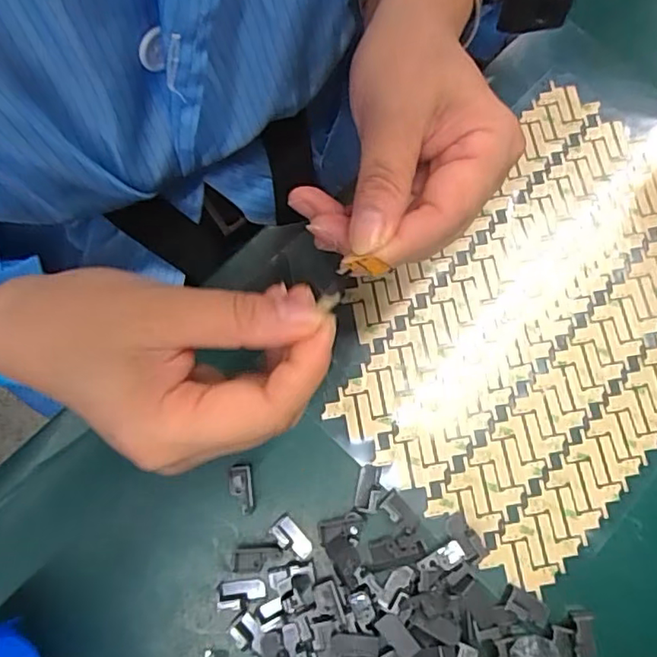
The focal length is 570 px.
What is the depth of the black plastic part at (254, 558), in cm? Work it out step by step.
Endpoints: (233, 555), (281, 553)
Real size ~ 2.2 cm
Size in pixels = sqrt((281 - 233)**2 + (555 - 553)**2) = 48 px
Distance = focal length * real size / size in pixels = 570 * 2.2 / 48 = 26.1 cm
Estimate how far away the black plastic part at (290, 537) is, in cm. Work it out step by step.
Endpoints: (276, 521), (307, 559)
Real size ~ 2.3 cm
Size in pixels = sqrt((307 - 276)**2 + (559 - 521)**2) = 49 px
Distance = focal length * real size / size in pixels = 570 * 2.3 / 49 = 26.8 cm
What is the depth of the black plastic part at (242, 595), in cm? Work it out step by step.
Endpoints: (218, 597), (266, 591)
Real size ~ 2.2 cm
Size in pixels = sqrt((266 - 218)**2 + (597 - 591)**2) = 48 px
Distance = focal length * real size / size in pixels = 570 * 2.2 / 48 = 26.1 cm
